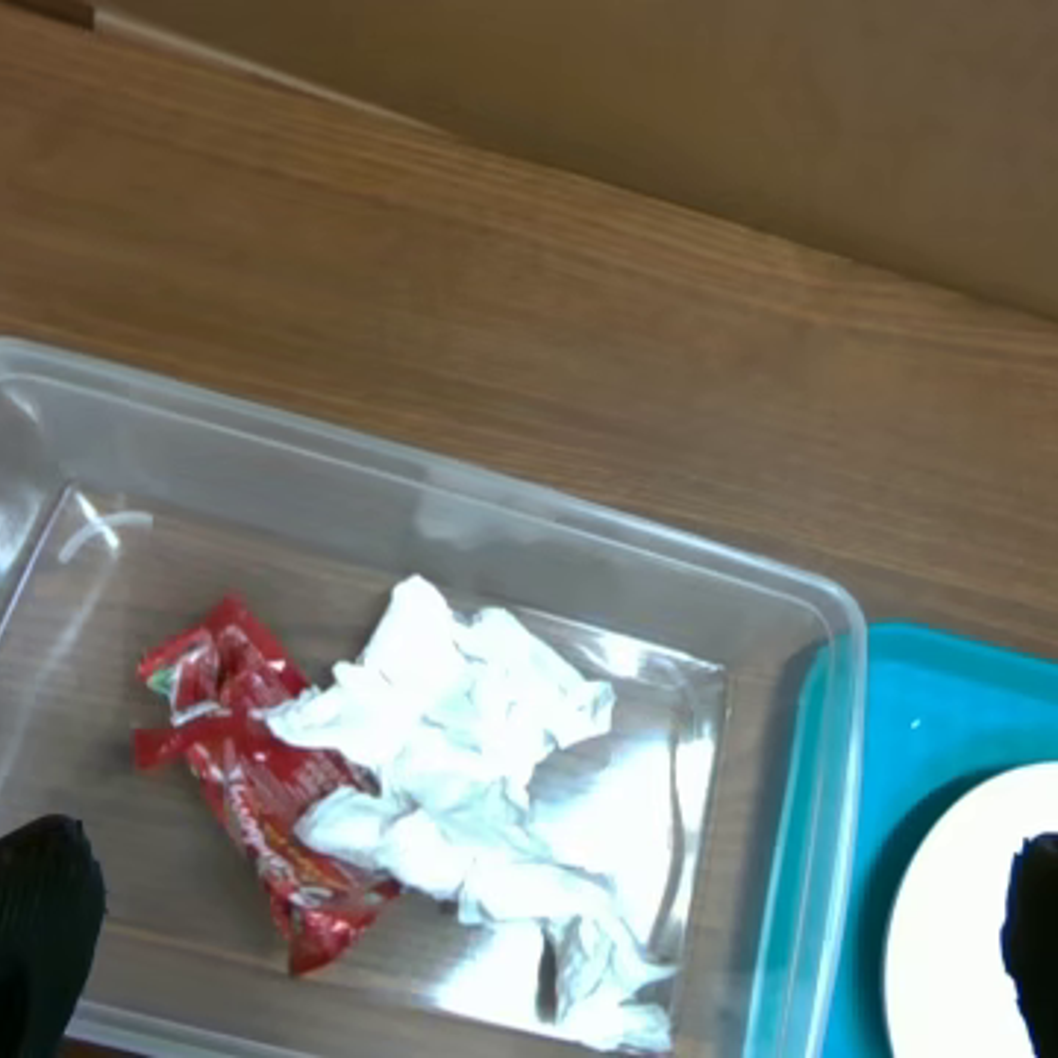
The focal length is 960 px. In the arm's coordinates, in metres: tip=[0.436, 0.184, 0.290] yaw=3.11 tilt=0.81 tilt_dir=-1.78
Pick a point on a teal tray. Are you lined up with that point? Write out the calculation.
Teal tray: pixel (980, 709)
Where the gripper would land, going straight down: (412, 867)
Error right in the picture ≈ 0.254 m
Error up in the picture ≈ 0.070 m
Picture right, in the arm's axes = (cos(yaw), sin(yaw)) = (cos(3.11), sin(3.11)) = (-1.000, 0.032)
Picture up, in the arm's axes = (-sin(yaw), cos(yaw)) = (-0.032, -1.000)
Move = error right × picture right + error up × picture up = 0.254 × (-1.000, 0.032) + 0.070 × (-0.032, -1.000) = (-0.256, -0.062) m
Target = tip + move = (0.436, 0.184) + (-0.256, -0.062) = (0.180, 0.122) m
Distance to move = √((-0.256)² + (-0.062)²) = 0.263 m
Lined up (within 0.02 m)? 0.263 ≥ 0.02, so no
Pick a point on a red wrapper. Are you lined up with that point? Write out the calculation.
Red wrapper: pixel (221, 671)
Where the gripper would land, going straight down: (412, 867)
Error right in the picture ≈ -0.074 m
Error up in the picture ≈ 0.068 m
Picture right, in the arm's axes = (cos(yaw), sin(yaw)) = (cos(3.11), sin(3.11)) = (-1.000, 0.032)
Picture up, in the arm's axes = (-sin(yaw), cos(yaw)) = (-0.032, -1.000)
Move = error right × picture right + error up × picture up = -0.074 × (-1.000, 0.032) + 0.068 × (-0.032, -1.000) = (0.072, -0.070) m
Target = tip + move = (0.436, 0.184) + (0.072, -0.070) = (0.508, 0.114) m
Distance to move = √(0.072² + (-0.070)²) = 0.100 m
Lined up (within 0.02 m)? 0.100 ≥ 0.02, so no
